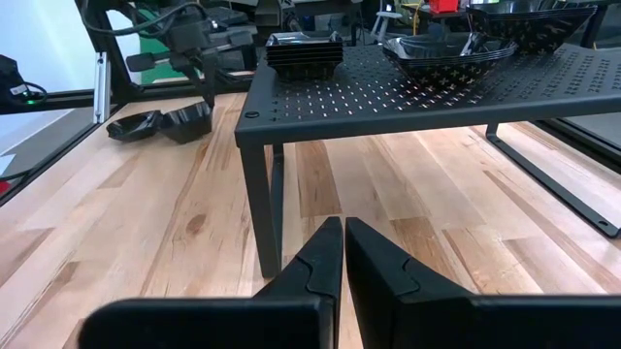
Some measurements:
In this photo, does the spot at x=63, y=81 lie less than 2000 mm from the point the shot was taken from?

Yes.

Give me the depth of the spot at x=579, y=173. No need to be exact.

36 cm.

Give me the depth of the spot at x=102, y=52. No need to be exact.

65 cm.

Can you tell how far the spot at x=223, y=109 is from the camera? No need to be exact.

63 cm.

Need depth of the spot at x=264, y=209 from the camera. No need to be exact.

23 cm.

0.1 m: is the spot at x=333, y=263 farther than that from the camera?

No.

